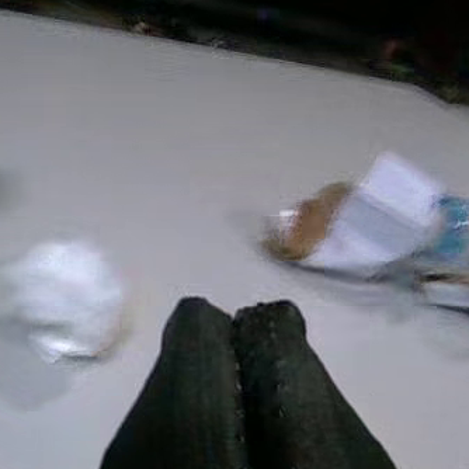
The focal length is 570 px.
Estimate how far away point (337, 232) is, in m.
0.331
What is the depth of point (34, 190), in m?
0.342
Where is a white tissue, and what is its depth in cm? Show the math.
Pixel: (69, 291)
Edge pixels: (47, 243), (94, 356)
Apparent size = √((94 - 47)² + (356 - 243)²) = 122 px
Actual size ≈ 5.3 cm
Distance from the camera = focal length · actual size / apparent size = 570 · 5.3 / 122 = 24.8 cm
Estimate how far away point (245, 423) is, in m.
0.071
